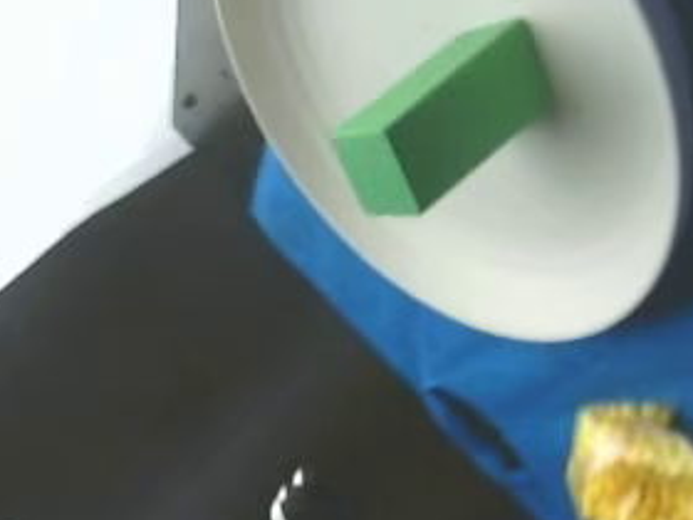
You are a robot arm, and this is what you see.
Operator: Looking at this photo, is pixel x=436, y=278 farther from the camera than pixel x=540, y=149? Return JSON.
Robot: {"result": true}
Operator: What's the distance from my viewpoint to pixel x=538, y=13, in cm? Return JSON.
Robot: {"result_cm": 24.0}
Operator: Camera-to-pixel x=590, y=122 range, in cm? Return JSON.
Robot: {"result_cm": 25.0}
Operator: Distance from pixel x=538, y=13 to pixel x=610, y=394, in cm? Return JSON.
Robot: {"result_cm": 14.8}
Operator: So how far away from us is pixel x=610, y=394 in this picture, in cm? Return JSON.
Robot: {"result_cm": 32.7}
Operator: Q: distance between pixel x=540, y=149 and pixel x=590, y=122, in cm? Return JSON.
Robot: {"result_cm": 2.1}
Operator: i need the depth for pixel x=508, y=211
Report lengths in cm. Return JSON.
Robot: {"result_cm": 29.2}
